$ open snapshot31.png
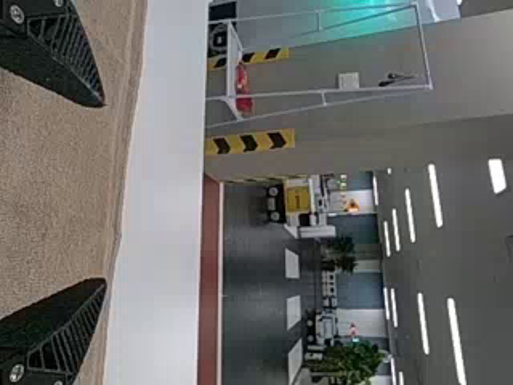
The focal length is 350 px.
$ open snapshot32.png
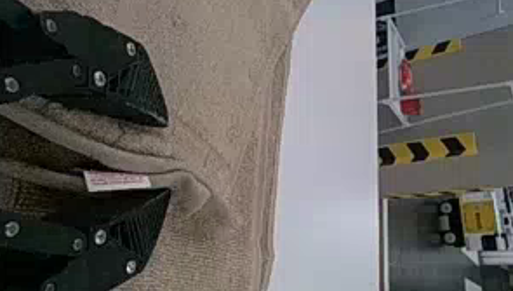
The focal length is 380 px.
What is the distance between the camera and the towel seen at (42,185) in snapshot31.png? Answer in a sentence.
It's roughly 0.27 m from the lens.
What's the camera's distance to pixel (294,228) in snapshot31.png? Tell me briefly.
7.86 m from the camera.
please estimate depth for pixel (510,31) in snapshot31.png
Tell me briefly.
About 2.07 m.
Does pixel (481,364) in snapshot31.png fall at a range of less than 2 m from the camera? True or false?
false
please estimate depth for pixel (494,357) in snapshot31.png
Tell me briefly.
Depth: 4.20 m.
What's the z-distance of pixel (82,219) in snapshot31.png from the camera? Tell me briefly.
Depth: 0.32 m.
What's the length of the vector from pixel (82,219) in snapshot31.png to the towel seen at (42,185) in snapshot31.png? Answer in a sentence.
They're about 0.05 m apart.
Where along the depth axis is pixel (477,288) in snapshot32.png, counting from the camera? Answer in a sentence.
The depth is 6.16 m.
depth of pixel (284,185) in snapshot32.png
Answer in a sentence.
The camera is 0.32 m from pixel (284,185) in snapshot32.png.
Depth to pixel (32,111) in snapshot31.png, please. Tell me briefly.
Around 0.27 m.
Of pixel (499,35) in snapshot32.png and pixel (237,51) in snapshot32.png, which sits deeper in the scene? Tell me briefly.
Looks like pixel (499,35) in snapshot32.png.
